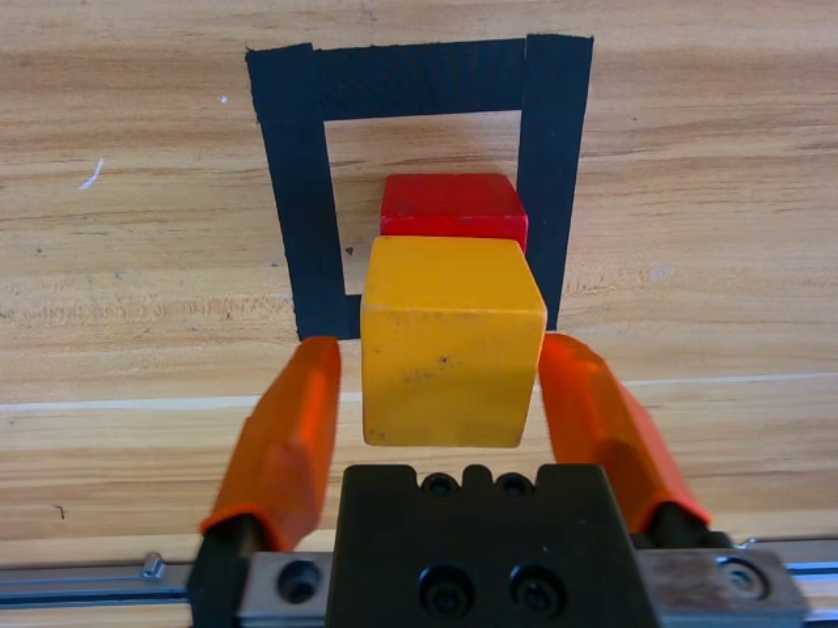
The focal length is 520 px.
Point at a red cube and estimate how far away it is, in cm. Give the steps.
Position in the image: (452, 208)
Edges: (382, 198), (525, 212)
Size in the image = sqrt((525 - 382)**2 + (212 - 198)**2) = 144 px
True size ~ 4.1 cm
Distance = focal length * true size / size in the image = 520 * 4.1 / 144 = 14.8 cm
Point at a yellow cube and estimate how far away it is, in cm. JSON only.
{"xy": [452, 340], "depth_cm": 10.9}
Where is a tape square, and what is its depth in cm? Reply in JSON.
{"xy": [419, 79], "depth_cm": 15.4}
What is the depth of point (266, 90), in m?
0.16
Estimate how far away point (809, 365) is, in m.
0.21
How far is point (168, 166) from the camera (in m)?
0.17
